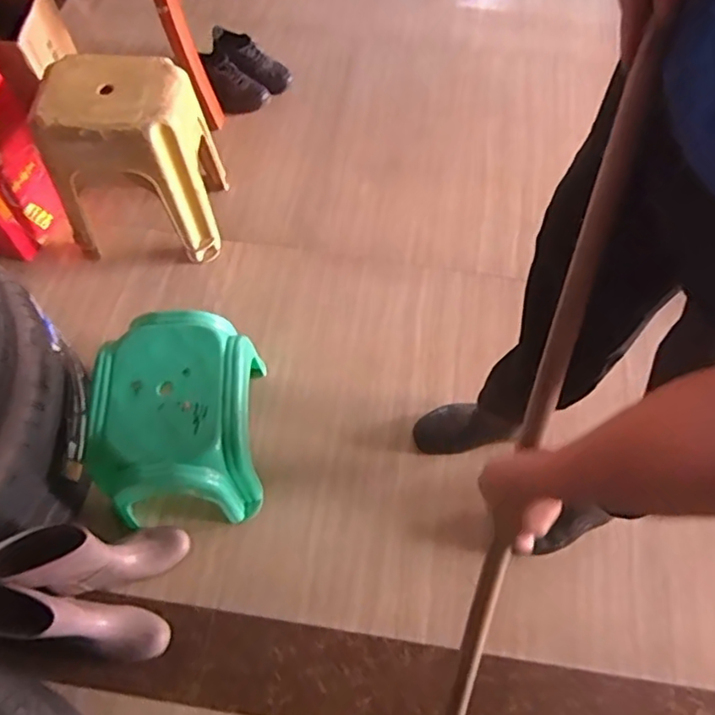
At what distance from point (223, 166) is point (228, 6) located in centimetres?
75.8

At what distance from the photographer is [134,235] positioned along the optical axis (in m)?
1.48

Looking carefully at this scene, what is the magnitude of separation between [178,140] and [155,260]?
1.155 feet

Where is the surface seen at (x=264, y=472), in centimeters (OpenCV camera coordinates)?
(-18.8, 23.1, 121.2)

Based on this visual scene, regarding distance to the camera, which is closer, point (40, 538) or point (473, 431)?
point (40, 538)

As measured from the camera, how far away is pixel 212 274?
143.6cm

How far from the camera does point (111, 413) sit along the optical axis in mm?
1011

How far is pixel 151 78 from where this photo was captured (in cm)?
118.4

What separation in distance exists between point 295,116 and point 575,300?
1.39m

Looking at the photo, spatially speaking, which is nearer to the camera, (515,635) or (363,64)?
(515,635)

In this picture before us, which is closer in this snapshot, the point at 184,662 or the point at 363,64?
the point at 184,662

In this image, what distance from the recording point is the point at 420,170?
164.1cm

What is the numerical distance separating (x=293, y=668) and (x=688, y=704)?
70.1 cm

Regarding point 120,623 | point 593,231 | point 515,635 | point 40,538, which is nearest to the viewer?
point 593,231

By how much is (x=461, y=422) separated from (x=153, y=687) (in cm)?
73.5

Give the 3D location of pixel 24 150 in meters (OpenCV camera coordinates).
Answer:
(-0.727, -0.453, 1.312)

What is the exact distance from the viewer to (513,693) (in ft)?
3.43

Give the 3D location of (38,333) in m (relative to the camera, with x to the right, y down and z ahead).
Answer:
(-0.534, -0.040, 1.006)

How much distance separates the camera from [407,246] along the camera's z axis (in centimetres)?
150.6

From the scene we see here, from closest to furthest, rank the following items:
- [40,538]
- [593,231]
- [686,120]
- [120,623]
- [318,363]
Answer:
[686,120] < [593,231] < [40,538] < [120,623] < [318,363]

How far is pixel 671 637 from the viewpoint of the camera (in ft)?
3.70

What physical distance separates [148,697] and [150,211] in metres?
1.06

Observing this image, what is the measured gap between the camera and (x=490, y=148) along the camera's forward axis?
5.464 feet
